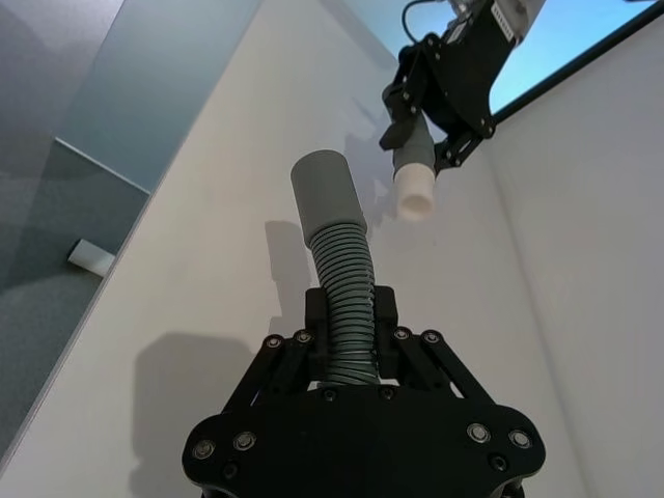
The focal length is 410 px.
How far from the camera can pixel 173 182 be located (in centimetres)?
24.4

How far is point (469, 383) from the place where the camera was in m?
0.133

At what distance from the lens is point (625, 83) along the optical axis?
2.384ft

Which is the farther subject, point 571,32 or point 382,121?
point 571,32

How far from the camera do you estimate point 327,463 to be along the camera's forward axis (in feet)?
0.328

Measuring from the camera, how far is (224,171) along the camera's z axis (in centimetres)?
27.8

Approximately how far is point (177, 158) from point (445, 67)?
0.197 meters

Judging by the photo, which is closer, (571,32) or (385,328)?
(385,328)

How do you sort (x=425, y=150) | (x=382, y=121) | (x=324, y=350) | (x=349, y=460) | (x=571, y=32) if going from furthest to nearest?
1. (x=571, y=32)
2. (x=382, y=121)
3. (x=425, y=150)
4. (x=324, y=350)
5. (x=349, y=460)

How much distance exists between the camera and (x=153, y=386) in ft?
0.594

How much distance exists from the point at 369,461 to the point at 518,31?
0.352 meters

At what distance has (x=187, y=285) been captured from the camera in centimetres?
21.7

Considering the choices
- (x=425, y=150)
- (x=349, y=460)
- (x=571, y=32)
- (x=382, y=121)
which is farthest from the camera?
(x=571, y=32)

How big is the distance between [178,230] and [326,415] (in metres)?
0.155

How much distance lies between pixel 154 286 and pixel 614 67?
906 mm

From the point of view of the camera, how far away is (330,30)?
1.809 ft

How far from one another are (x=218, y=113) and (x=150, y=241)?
131mm

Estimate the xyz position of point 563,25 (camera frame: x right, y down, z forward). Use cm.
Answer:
(45.1, -43.9, 79.1)

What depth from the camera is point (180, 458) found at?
0.174m

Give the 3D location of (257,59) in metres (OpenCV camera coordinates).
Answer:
(-0.071, -0.178, 0.380)

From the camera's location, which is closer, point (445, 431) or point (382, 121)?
point (445, 431)

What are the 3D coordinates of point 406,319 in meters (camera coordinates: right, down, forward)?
(0.068, 0.066, 0.384)

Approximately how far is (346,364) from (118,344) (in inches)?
4.07
